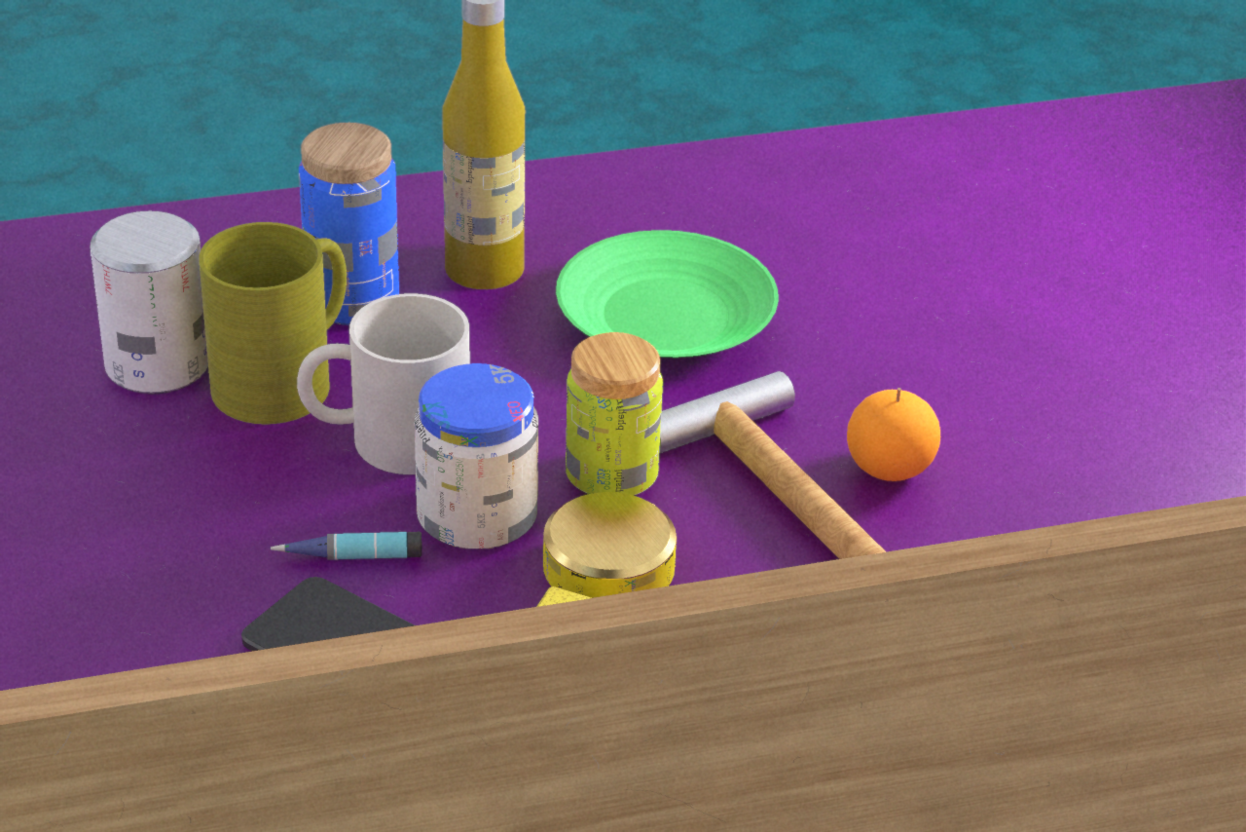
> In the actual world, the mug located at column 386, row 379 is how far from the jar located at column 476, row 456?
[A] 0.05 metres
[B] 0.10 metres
[B] 0.10 metres
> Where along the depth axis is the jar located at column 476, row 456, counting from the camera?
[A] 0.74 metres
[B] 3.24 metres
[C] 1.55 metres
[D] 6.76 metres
[C] 1.55 metres
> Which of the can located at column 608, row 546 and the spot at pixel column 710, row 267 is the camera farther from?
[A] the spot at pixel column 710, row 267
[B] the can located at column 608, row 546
[A] the spot at pixel column 710, row 267
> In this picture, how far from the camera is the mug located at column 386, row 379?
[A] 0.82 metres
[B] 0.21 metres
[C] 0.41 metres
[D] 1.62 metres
[D] 1.62 metres
